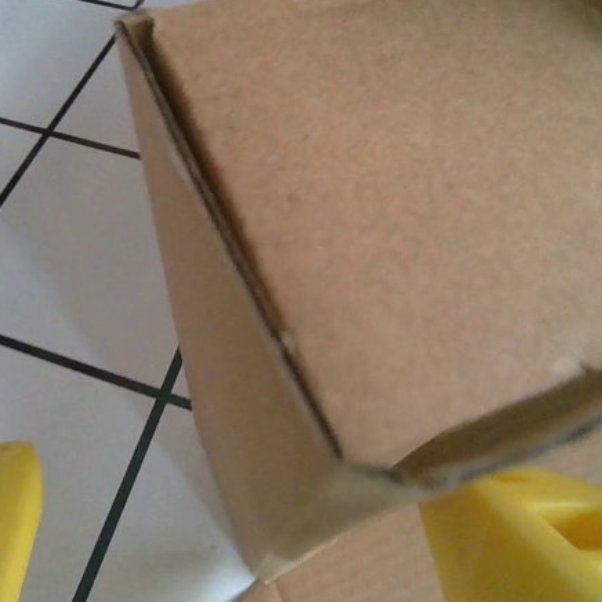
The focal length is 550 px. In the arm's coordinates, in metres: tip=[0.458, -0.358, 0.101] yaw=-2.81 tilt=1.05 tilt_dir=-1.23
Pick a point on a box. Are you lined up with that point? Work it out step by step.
Box: at (406, 166)
Spot straight below the gripper: (232, 472)
Offset right in the image: about 0.016 m
Offset up in the image: about 0.012 m
Image right, in the arm's axes = (cos(yaw), sin(yaw)) = (cos(-2.81), sin(-2.81)) = (-0.946, -0.326)
Image up, in the arm's axes = (-sin(yaw), cos(yaw)) = (0.326, -0.946)
Move = offset right * image right + offset up * image up = 0.016 * (-0.946, -0.326) + 0.012 * (0.326, -0.946) = (-0.011, -0.017) m
New position = tip + move = (0.458, -0.358) + (-0.011, -0.017) = (0.447, -0.375) m
Length of the move = sqrt((-0.011)^2 + (-0.017)^2) = 0.02025 m
Lined up (within 0.02 m)? 0.02025 >= 0.02, so no
